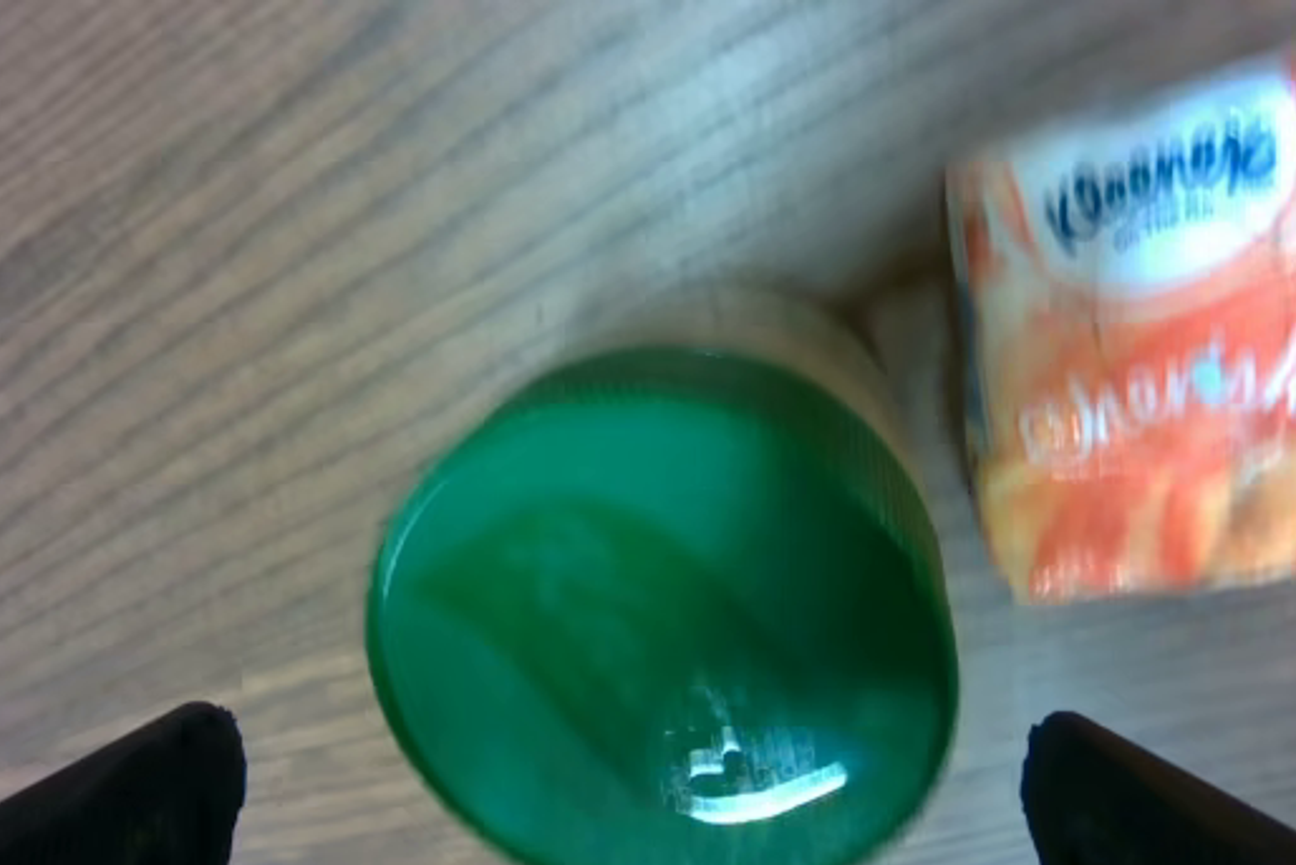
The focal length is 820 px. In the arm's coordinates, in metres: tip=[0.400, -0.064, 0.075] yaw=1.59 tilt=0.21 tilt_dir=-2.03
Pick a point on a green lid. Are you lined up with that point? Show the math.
Green lid: pixel (659, 634)
Spot straight below the gripper: (636, 751)
Offset right in the picture ~ 0.002 m
Offset up in the picture ~ 0.018 m
Picture right, in the arm's axes = (cos(yaw), sin(yaw)) = (cos(1.59), sin(1.59)) = (-0.019, 1.000)
Picture up, in the arm's axes = (-sin(yaw), cos(yaw)) = (-1.000, -0.019)
Move = offset right * picture right + offset up * picture up = 0.002 * (-0.019, 1.000) + 0.018 * (-1.000, -0.019) = (-0.018, 0.002) m
Goal = tip + move = (0.400, -0.064) + (-0.018, 0.002) = (0.382, -0.062) m
Distance to move = sqrt((-0.018)**2 + 0.002**2) = 0.018 m
Lined up (within 0.02 m)? 0.018 < 0.02, so yes
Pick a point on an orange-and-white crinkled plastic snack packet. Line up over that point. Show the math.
Orange-and-white crinkled plastic snack packet: pixel (1158, 223)
Spot straight below the gripper: (636, 751)
Offset right in the picture ~ 0.063 m
Offset up in the picture ~ 0.058 m
Picture right, in the arm's axes = (cos(yaw), sin(yaw)) = (cos(1.59), sin(1.59)) = (-0.019, 1.000)
Picture up, in the arm's axes = (-sin(yaw), cos(yaw)) = (-1.000, -0.019)
Move = offset right * picture right + offset up * picture up = 0.063 * (-0.019, 1.000) + 0.058 * (-1.000, -0.019) = (-0.059, 0.062) m
Goal = tip + move = (0.400, -0.064) + (-0.059, 0.062) = (0.341, -0.002) m
Distance to move = sqrt((-0.059)**2 + 0.062**2) = 0.086 m
Lined up before moving (within 0.02 m)? 0.086 >= 0.02, so no
